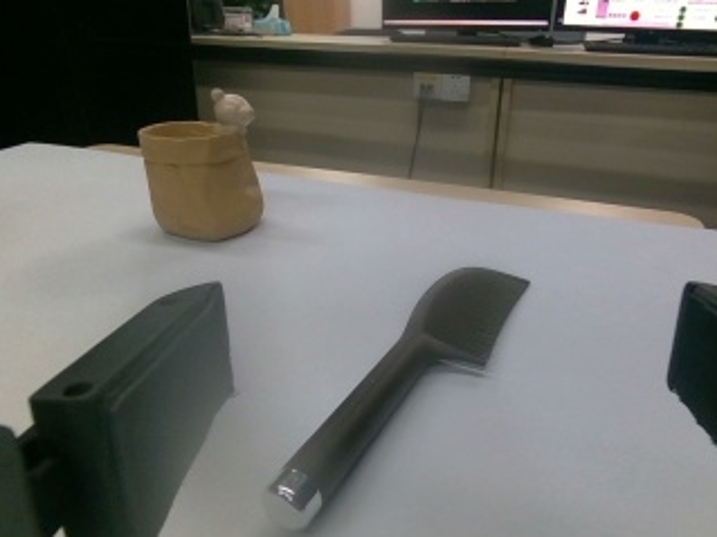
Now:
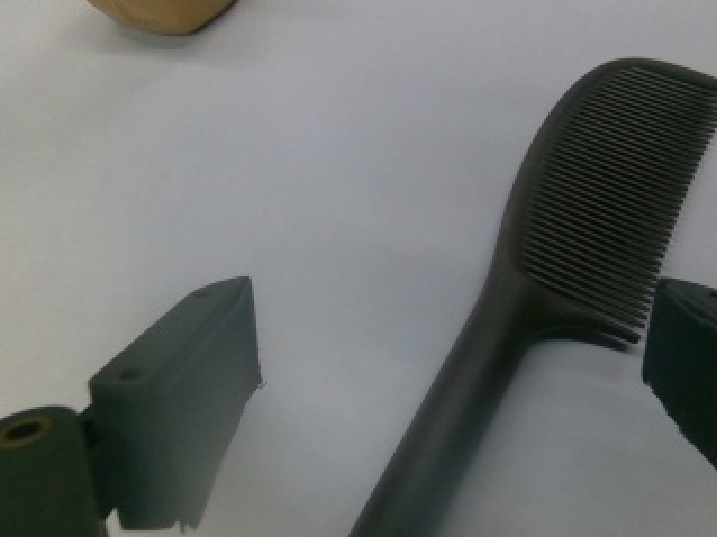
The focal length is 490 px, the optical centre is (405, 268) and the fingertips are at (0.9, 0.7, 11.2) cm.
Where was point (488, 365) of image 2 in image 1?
[398, 371]
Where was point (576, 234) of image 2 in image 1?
[452, 323]
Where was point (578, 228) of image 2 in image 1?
[453, 320]
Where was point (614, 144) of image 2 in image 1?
[472, 292]
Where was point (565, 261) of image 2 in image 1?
[446, 333]
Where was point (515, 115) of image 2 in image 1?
[417, 282]
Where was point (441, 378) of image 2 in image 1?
[369, 378]
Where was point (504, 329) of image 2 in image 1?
[410, 355]
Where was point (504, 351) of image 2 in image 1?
[408, 367]
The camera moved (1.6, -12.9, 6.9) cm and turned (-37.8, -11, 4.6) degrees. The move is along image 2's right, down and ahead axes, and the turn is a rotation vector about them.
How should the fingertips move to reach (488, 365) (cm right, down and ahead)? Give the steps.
In image 1: (398, 371)
Lens distortion: small
With the camera's turn undone = (398, 371) rotated by (37.8, 11, -4.6) degrees = (495, 24)
Parallax in y = 24 - 365 = -341 px
Pixels from centre = 24 - 268 = -244 px
Depth = (focal length * move down - pixels from centre * move ahead) / parallax = (490 * (-12.9) - (-244) * 6.9) / (-341) = (-6321 - (-1683.6)) / (-341) = -4637.4 / (-341) = 13.6 cm
Right of the camera = (x - centre x) * depth / focal length = (488 - 405) * 13.6 / 490 = 2.3 cm
Down from the camera = (y - centre y) * depth / focal length = (365 - 268) * 13.6 / 490 = 2.7 cm
Offset = (right, down, depth) - fingertips = (2.3, 2.7, 13.6) - (0.9, 0.7, 11.2) = (1.4, 2.0, 2.4) cm
Between the fingers? no
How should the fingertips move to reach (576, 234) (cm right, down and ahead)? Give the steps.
In image 1: (452, 323)
Lens distortion: small
With the camera's turn undone = (452, 323) rotated by (37.8, 11, -4.6) degrees = (561, -47)
Parallax in y = -47 - 234 = -281 px
Pixels from centre = -47 - 268 = -315 px
Depth = (focal length * move down - pixels from centre * move ahead) / parallax = (490 * (-12.9) - (-315) * 6.9) / (-281) = (-6321 - (-2173.5)) / (-281) = -4147.5 / (-281) = 14.8 cm
Right of the camera = (x - centre x) * depth / focal length = (576 - 405) * 14.8 / 490 = 5.2 cm
Down from the camera = (y - centre y) * depth / focal length = (234 - 268) * 14.8 / 490 = -1.0 cm
Offset = (right, down, depth) - fingertips = (5.2, -1.0, 14.8) - (0.9, 0.7, 11.2) = (4.3, -1.7, 3.6) cm
Between the fingers? no
